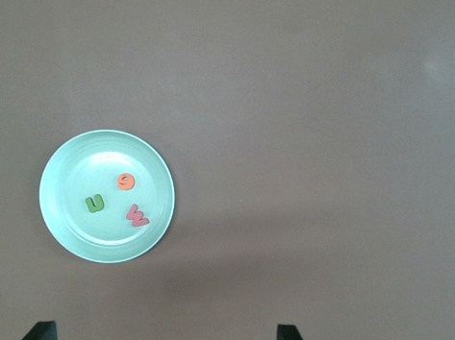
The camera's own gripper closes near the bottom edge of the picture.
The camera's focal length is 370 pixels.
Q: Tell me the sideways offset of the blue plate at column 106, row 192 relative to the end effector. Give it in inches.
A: 4.7 inches to the left
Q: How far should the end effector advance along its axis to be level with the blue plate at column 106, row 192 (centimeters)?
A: Around 40.8 centimeters
